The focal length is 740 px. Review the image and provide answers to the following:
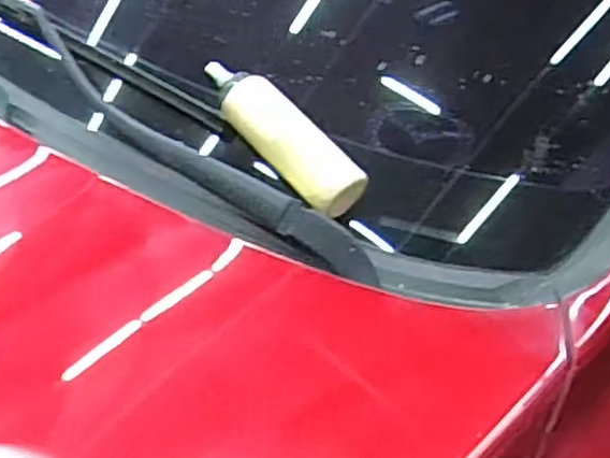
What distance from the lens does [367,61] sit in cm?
76.2

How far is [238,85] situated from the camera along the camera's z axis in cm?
71.3

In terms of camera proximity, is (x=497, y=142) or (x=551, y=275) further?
(x=497, y=142)

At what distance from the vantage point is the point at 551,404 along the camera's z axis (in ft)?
1.818

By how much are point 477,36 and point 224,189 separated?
30.0 cm

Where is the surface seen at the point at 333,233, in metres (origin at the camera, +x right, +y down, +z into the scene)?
(0.025, 0.004, 0.659)

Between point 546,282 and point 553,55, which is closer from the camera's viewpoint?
point 546,282

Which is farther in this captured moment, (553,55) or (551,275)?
(553,55)

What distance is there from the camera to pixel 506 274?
2.210 ft

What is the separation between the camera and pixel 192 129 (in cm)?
74.0

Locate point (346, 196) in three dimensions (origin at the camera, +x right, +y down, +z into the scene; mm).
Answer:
(38, -30, 679)

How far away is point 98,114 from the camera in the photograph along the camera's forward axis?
75.7 centimetres

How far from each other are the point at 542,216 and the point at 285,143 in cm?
25.3

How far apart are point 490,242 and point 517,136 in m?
0.110

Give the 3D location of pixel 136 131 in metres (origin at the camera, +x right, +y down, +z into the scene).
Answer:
(-0.170, -0.098, 0.749)

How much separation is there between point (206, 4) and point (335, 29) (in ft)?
0.478

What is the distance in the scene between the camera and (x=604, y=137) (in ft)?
2.354

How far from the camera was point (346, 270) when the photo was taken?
2.156ft

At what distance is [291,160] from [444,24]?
0.726 ft

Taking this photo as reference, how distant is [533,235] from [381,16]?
26.8 cm

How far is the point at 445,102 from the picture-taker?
0.744m
